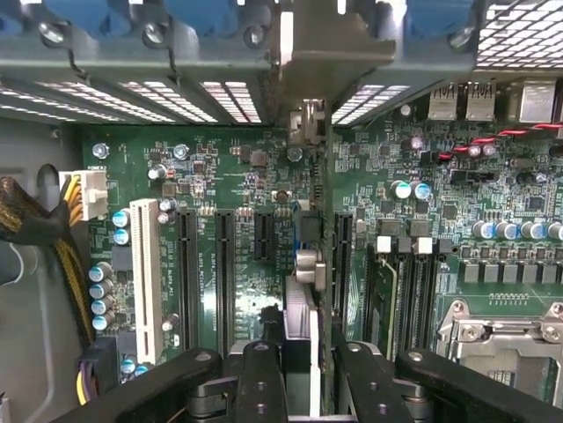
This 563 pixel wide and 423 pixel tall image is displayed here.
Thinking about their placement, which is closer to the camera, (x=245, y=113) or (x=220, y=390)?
(x=220, y=390)

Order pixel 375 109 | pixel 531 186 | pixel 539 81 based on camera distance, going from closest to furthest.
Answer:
1. pixel 375 109
2. pixel 539 81
3. pixel 531 186

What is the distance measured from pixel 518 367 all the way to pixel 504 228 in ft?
0.272

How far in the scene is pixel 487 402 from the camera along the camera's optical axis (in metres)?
0.080

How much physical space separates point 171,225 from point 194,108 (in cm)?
7.8

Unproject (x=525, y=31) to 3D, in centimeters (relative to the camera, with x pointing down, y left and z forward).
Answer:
(-5.3, -7.0, 9.8)

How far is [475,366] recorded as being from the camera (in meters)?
0.194

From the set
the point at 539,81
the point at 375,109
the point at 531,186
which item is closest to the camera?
the point at 375,109

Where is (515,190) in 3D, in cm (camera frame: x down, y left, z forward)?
(-1.3, -12.5, 18.2)

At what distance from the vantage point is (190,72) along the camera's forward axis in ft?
0.250

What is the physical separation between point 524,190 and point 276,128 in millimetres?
136

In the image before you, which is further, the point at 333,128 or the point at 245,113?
the point at 333,128

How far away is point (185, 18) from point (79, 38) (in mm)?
24

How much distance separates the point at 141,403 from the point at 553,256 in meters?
0.212

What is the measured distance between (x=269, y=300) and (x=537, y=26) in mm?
157

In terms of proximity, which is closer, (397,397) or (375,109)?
(397,397)

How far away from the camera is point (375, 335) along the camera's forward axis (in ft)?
0.626

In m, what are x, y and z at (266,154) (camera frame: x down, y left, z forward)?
(-0.031, 0.007, 0.178)

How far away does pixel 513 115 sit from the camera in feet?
0.507

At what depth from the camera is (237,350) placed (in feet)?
0.370

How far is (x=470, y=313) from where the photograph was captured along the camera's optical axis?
0.193m

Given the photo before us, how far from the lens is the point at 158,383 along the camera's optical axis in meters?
0.087

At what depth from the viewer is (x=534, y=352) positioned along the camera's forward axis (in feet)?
0.625
